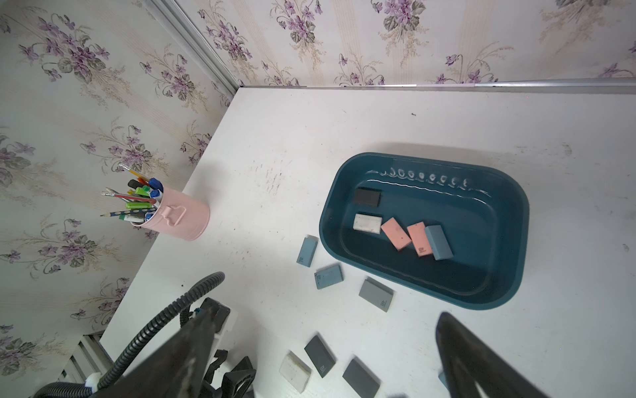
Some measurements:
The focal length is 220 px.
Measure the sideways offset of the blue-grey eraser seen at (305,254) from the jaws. Left 2.7cm.
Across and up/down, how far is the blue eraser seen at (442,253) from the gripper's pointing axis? Right 16.7cm / down 11.3cm.
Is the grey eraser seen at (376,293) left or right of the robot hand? Right.
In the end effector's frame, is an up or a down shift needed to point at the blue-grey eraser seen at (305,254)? Down.
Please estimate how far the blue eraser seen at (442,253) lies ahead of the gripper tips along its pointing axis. 18.2cm.
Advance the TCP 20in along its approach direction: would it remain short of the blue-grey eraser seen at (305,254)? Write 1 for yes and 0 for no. 0
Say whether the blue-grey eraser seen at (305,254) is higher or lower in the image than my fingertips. Higher.
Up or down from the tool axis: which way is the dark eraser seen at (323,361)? Down.
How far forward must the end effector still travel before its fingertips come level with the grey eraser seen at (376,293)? 17.4cm.
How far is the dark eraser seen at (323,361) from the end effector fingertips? 28.3cm.
